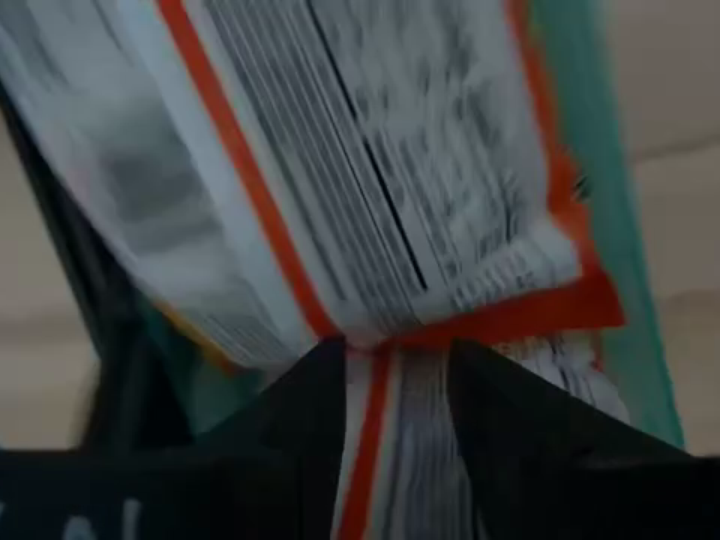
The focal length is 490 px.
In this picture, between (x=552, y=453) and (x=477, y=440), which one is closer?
(x=552, y=453)

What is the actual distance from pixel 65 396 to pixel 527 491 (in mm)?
244

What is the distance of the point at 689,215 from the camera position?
157 millimetres

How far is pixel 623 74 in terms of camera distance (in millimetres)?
150

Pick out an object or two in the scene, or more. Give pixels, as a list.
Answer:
- orange-edged noodle packet [369,225]

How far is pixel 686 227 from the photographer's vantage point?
0.158m

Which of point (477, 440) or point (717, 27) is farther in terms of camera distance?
point (717, 27)

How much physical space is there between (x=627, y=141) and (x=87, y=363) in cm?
24.3

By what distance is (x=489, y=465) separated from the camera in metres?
0.080

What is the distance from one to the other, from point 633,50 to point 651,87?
0.013 metres

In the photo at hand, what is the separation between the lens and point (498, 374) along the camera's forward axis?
0.270ft

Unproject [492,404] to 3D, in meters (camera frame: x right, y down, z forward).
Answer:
(0.021, 0.022, 0.078)

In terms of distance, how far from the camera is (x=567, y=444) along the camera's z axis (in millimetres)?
60

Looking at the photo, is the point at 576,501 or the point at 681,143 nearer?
the point at 576,501

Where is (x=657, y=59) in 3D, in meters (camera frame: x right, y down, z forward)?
(0.091, -0.064, 0.147)

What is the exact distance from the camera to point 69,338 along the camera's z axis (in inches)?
8.87

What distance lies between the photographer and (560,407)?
70mm
